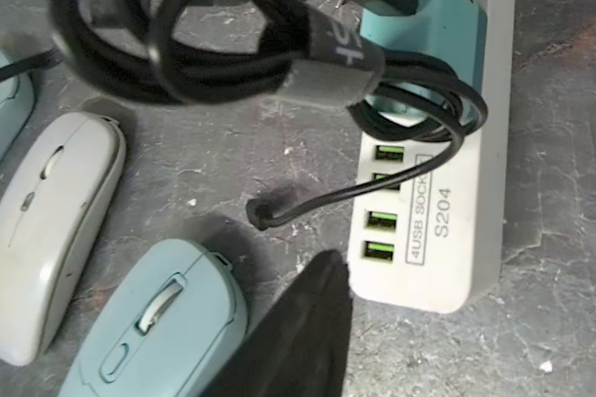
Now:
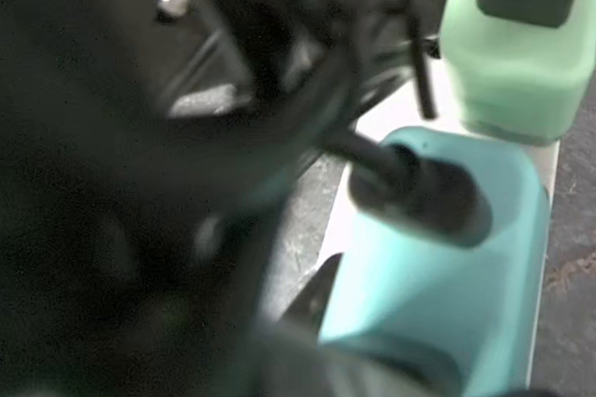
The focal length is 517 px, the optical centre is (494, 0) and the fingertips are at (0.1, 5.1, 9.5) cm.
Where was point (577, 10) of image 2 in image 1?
out of view
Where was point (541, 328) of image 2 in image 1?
[514, 90]
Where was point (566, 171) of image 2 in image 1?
[528, 1]
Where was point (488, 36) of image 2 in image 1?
out of view
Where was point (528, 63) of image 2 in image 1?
out of view
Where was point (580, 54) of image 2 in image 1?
out of view
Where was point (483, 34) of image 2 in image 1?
out of view
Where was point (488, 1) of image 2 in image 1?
out of view
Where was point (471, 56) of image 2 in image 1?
out of view
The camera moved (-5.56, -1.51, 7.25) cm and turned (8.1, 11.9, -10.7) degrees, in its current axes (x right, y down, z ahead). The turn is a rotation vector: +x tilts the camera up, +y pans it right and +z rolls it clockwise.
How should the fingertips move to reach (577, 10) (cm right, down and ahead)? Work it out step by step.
In image 1: out of view, so can't triangulate
Depth ≈ 8.1 cm
Right of the camera = (x - centre x) × depth / focal length = (577 - 494) × 8.1 / 517 = 1.3 cm
Down from the camera = (y - centre y) × depth / focal length = (10 - 0) × 8.1 / 517 = 0.2 cm
Offset = (right, down, depth) - fingertips = (1.3, 0.2, 8.1) - (0.1, 5.1, 9.5) = (1.2, -4.9, -1.4) cm
Between the fingers? no
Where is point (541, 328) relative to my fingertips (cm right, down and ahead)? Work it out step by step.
In image 1: (514, 90)
Lens distortion: small, but non-square pixels can throw off triangulation
Depth ≈ 13.2 cm
Right of the camera ≈ 1.2 cm
Down from the camera ≈ 7.8 cm
Offset = (right, down, depth) - fingertips = (1.2, 7.8, 13.2) - (0.1, 5.1, 9.5) = (1.1, 2.7, 3.7) cm
Between the fingers? no
